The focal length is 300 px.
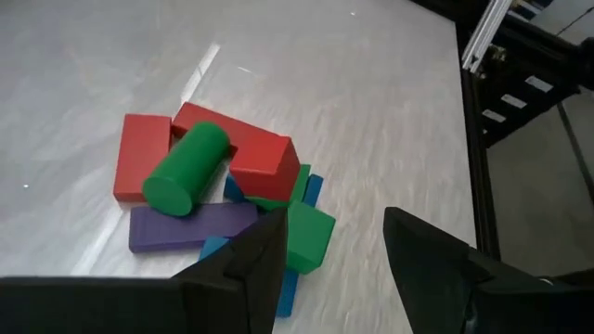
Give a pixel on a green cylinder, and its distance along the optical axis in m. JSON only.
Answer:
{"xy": [186, 167], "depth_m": 0.173}

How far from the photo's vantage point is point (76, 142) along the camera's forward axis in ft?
0.66

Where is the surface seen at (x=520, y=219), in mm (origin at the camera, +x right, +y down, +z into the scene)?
(1052, 235, 1418)

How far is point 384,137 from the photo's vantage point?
0.951 feet

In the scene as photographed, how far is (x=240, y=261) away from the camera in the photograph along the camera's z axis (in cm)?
6.7

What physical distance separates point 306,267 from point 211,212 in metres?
0.07

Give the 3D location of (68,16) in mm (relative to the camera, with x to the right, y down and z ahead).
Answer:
(-195, -129, 250)

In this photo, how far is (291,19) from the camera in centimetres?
33.8

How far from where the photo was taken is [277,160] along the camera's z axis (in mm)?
171

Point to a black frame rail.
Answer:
(483, 121)

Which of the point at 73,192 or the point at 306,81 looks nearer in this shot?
the point at 73,192

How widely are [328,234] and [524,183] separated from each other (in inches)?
71.30

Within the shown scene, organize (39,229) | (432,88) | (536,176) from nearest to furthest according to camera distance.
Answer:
1. (39,229)
2. (432,88)
3. (536,176)

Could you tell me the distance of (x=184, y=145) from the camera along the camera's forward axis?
18.5 cm

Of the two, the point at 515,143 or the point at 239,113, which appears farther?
the point at 515,143

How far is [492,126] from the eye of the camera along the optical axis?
1.908 feet

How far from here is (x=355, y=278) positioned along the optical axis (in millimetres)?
212

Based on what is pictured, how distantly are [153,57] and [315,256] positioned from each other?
0.22m

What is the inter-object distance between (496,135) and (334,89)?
1.523ft

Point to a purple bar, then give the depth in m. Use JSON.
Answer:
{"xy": [190, 227], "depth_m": 0.179}

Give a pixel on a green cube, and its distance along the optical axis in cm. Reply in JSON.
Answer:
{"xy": [311, 236], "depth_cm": 17.0}
